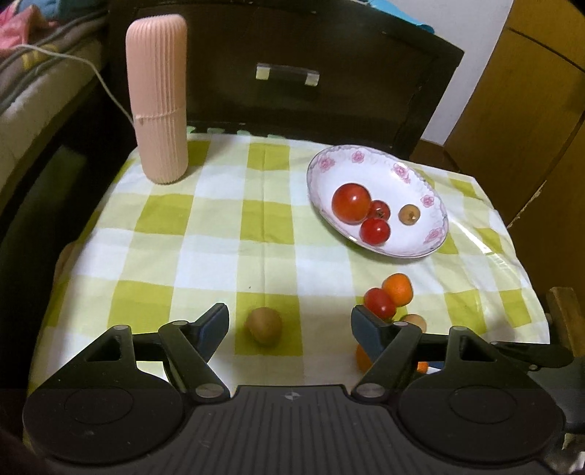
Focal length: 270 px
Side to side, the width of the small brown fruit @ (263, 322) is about 1.1 inches.
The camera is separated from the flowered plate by 14.1 inches.
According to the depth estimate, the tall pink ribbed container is 6.2 inches from the camera.
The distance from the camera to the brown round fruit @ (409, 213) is 12.1 inches.
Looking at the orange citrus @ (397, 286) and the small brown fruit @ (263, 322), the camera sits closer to the small brown fruit.
